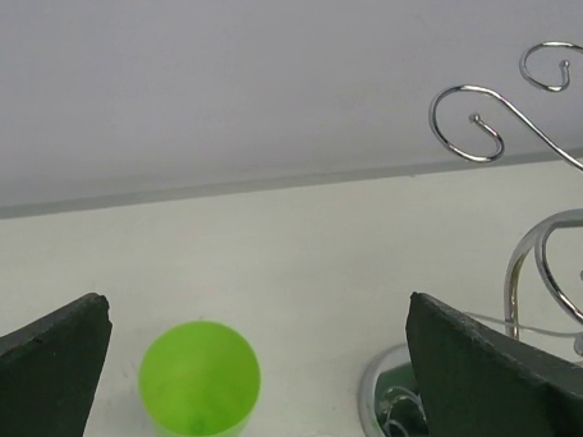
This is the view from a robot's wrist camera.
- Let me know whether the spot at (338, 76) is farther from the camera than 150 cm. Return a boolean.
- false
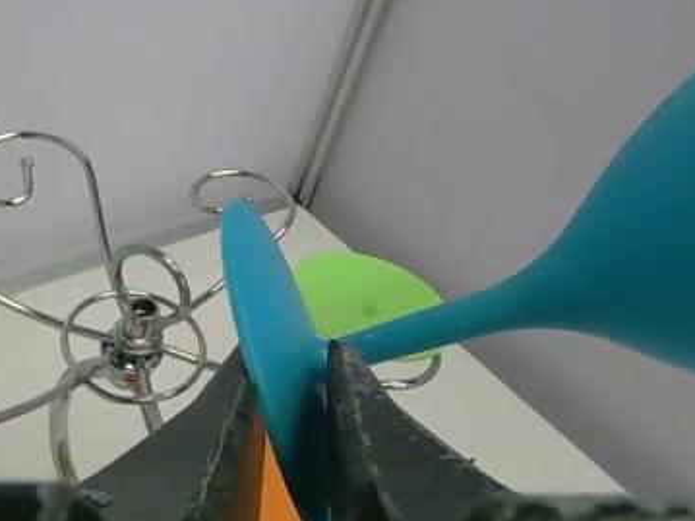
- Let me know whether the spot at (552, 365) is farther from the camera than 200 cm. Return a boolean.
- false
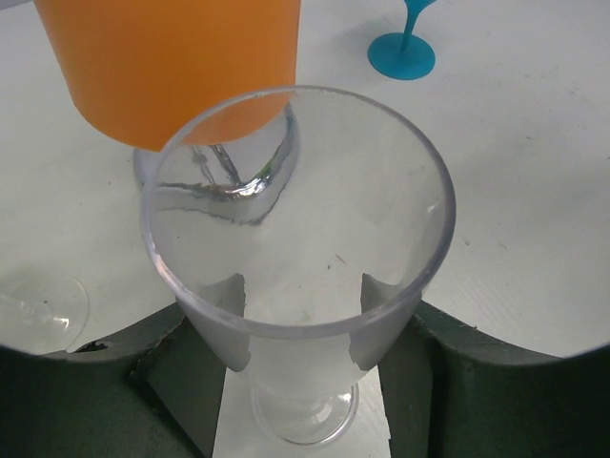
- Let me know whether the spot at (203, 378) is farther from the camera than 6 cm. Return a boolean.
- true
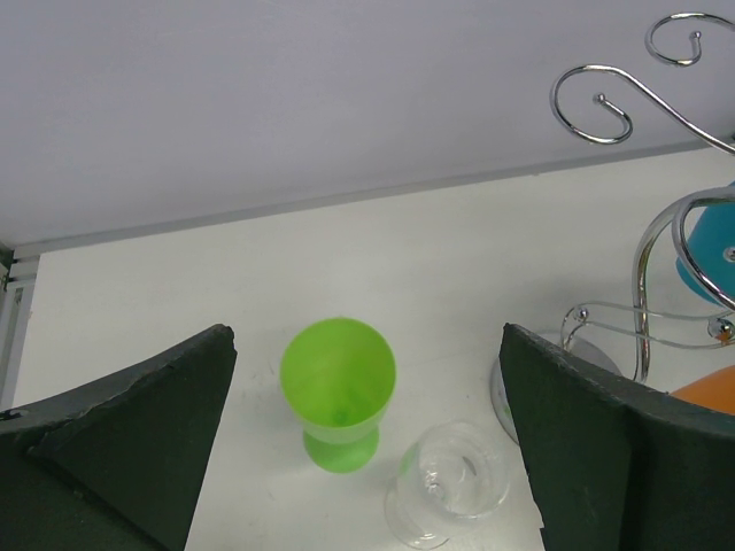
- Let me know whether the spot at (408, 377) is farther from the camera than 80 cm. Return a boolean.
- false
